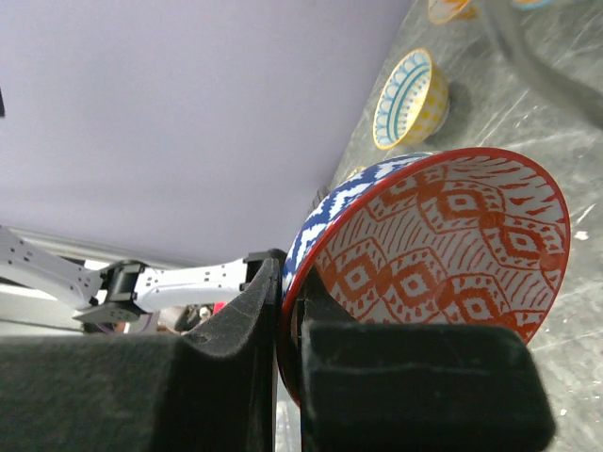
For the point at (583, 82) and the point at (362, 166), which is farther from the camera? Return JSON. Answer: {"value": "point at (362, 166)"}
The point at (198, 161) and the point at (509, 52): distance? Report lengths in cm. Return JSON. Answer: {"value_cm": 59.5}
25 cm — is the point at (464, 201) closer than that to the camera? Return JSON. Answer: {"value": true}
Check which of the point at (509, 52) and the point at (135, 194) is farther from the camera. Return JSON. Answer: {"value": "point at (135, 194)"}
How far away from the viewer does the point at (198, 161) sit? Report lengths in cm. Return JSON. Answer: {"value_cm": 77.4}
